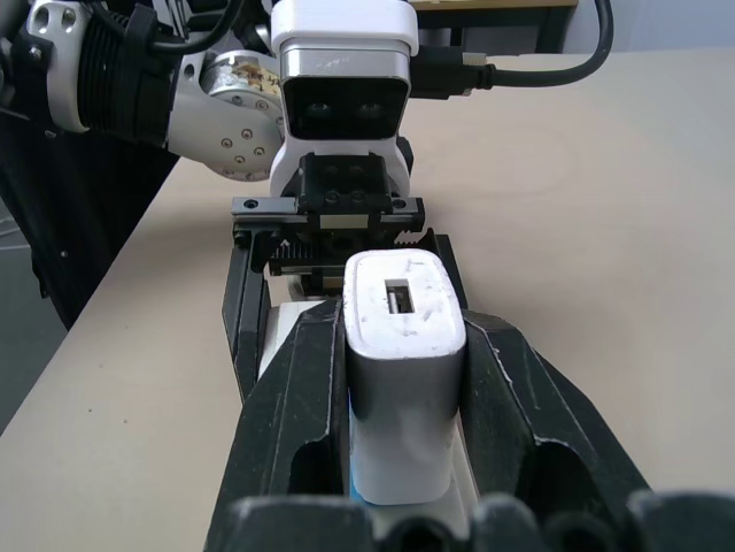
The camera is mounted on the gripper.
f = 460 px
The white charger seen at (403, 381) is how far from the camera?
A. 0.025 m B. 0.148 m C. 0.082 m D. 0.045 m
C.
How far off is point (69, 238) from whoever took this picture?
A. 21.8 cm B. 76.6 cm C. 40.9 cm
B.
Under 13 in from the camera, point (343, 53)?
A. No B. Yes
B.
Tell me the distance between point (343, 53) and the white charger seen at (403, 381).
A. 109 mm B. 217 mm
A.
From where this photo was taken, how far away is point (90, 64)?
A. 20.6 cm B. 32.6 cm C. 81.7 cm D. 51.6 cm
A.
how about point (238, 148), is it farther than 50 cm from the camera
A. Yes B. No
B.
